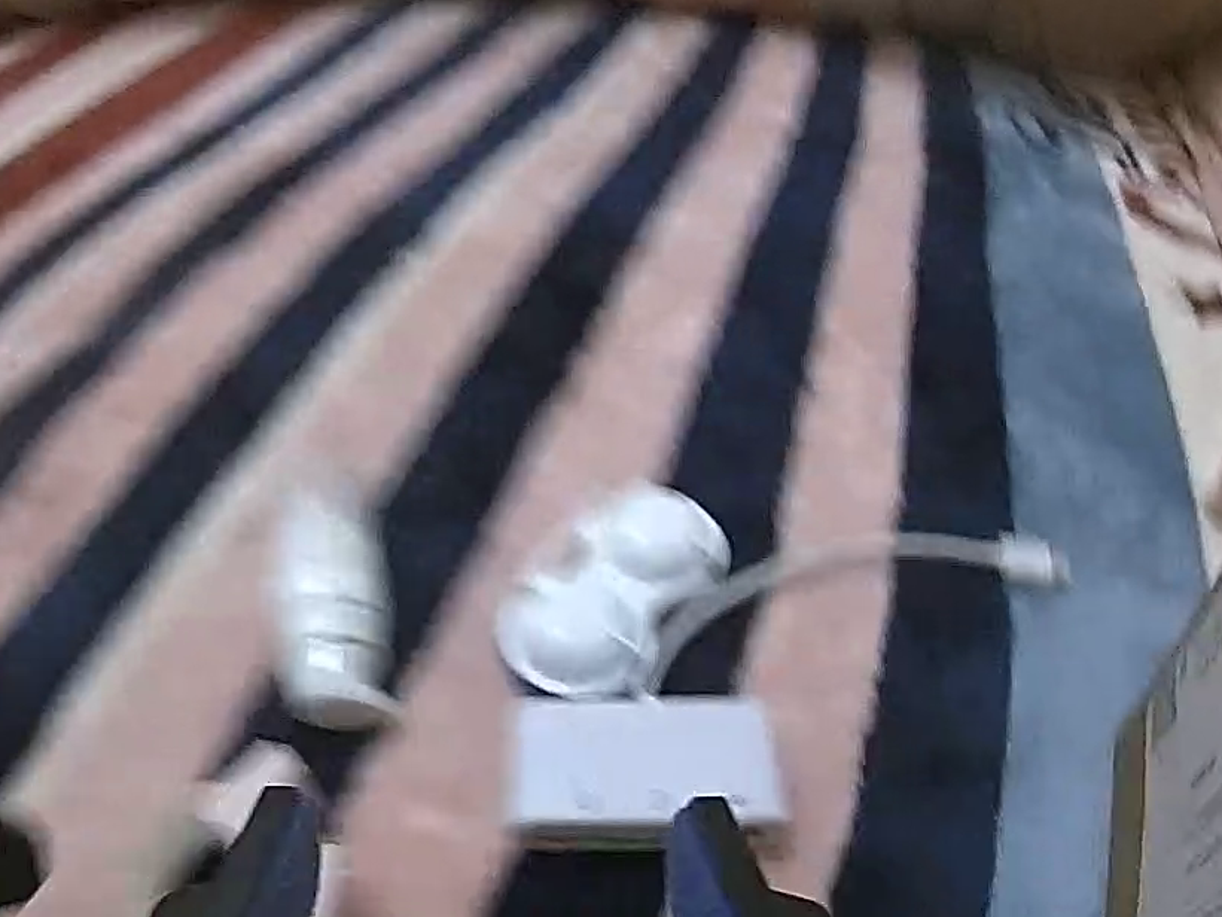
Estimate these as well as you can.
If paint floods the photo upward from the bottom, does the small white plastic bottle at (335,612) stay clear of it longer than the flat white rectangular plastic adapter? yes
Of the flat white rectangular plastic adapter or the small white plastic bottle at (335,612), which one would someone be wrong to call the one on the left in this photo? the flat white rectangular plastic adapter
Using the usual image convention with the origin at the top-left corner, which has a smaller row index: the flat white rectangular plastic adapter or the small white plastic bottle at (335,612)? the small white plastic bottle
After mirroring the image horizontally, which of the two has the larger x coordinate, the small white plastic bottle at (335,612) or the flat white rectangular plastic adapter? the small white plastic bottle
